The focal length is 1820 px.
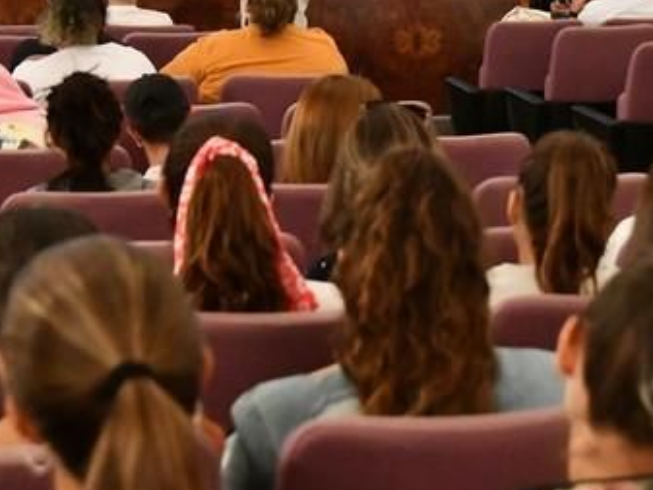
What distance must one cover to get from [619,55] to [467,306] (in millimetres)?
5391

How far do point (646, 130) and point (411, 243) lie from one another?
15.3 ft

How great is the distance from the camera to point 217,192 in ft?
9.69

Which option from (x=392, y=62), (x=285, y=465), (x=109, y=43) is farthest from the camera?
(x=392, y=62)

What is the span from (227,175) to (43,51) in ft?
12.8

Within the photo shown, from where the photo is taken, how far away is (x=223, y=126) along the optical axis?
3554 mm

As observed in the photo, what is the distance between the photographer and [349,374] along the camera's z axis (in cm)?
237

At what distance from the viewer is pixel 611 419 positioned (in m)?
1.74

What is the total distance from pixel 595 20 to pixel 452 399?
6507 millimetres

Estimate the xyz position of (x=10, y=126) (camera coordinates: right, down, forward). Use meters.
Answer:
(-0.90, -0.34, 5.23)

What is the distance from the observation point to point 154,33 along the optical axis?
7594mm

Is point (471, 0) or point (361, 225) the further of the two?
point (471, 0)

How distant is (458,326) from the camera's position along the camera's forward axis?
2.32 m

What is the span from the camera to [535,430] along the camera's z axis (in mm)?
2038

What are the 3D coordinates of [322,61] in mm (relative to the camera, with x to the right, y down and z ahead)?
(-14, -674, 6675)

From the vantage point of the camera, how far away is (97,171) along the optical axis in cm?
420

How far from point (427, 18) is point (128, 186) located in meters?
5.84

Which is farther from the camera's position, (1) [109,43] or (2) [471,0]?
(2) [471,0]

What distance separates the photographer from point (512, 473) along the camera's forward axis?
2.06m

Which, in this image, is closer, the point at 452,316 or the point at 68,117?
the point at 452,316

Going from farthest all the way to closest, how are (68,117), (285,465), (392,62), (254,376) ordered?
(392,62) > (68,117) > (254,376) > (285,465)

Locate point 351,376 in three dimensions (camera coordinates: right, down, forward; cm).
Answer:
(3, 17, 236)

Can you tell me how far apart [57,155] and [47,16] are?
1775 millimetres
